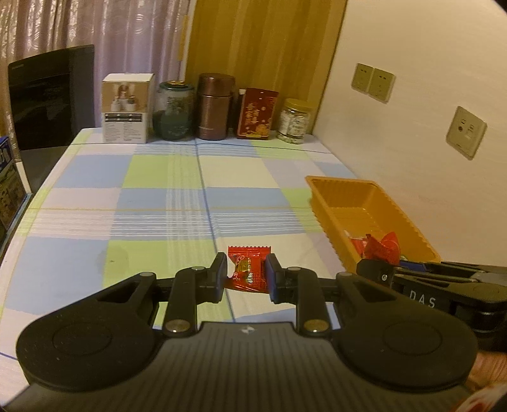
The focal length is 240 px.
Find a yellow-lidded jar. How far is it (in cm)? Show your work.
Position in the image: (294, 115)
Endpoints: (279, 117), (308, 124)
Apparent span = sqrt((308 - 279)**2 + (124 - 117)**2) = 30 px
Actual span ~ 9.9 cm
Distance from the camera = focal length * actual span / apparent span = 240 * 9.9 / 30 = 79.2 cm
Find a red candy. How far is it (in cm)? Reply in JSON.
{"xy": [249, 278], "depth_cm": 14.8}
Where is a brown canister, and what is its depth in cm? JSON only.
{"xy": [215, 87], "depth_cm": 61.2}
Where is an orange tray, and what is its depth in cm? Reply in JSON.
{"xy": [356, 208], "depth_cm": 53.6}
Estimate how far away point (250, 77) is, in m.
0.704
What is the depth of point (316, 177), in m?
0.485
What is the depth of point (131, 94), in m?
0.518
